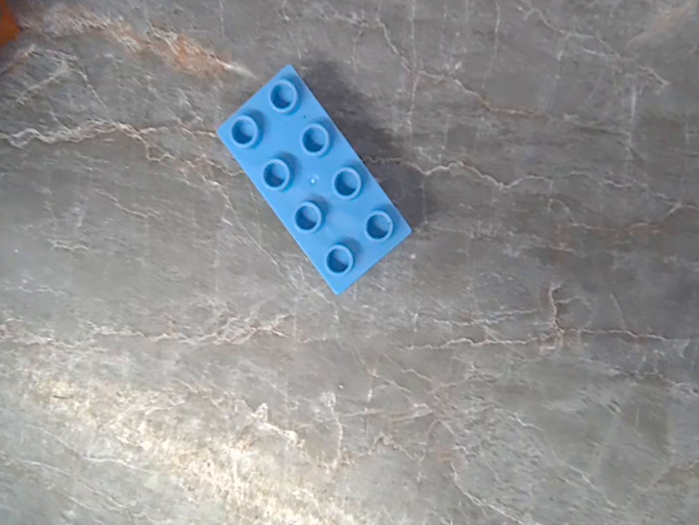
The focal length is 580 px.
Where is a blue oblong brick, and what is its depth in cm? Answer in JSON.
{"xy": [315, 177], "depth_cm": 18.4}
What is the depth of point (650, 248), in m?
0.20
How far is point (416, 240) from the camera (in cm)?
20.3
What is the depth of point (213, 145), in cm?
20.4
